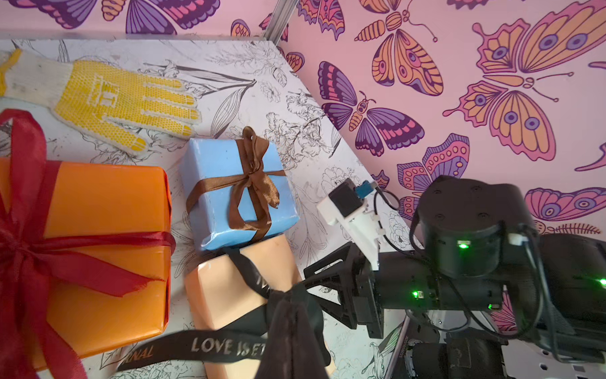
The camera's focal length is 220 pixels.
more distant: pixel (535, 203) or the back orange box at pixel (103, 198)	pixel (535, 203)
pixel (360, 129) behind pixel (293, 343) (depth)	22.3 inches
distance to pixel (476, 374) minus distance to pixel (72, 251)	6.4 inches
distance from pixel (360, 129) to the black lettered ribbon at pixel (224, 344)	22.7 inches
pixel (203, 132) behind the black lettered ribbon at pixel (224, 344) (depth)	6.9 inches
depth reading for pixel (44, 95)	10.6 inches
